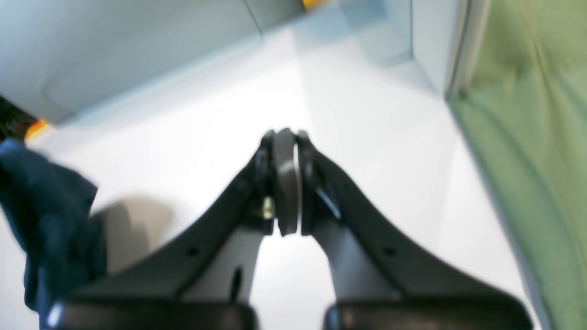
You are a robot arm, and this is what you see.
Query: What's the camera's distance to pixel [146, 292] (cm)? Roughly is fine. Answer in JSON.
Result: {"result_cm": 5}
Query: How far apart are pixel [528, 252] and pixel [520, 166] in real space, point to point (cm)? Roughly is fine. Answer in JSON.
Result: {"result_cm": 8}
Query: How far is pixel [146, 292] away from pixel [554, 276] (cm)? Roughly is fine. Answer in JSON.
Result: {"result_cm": 29}
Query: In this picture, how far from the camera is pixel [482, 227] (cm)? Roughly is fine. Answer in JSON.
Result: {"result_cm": 24}
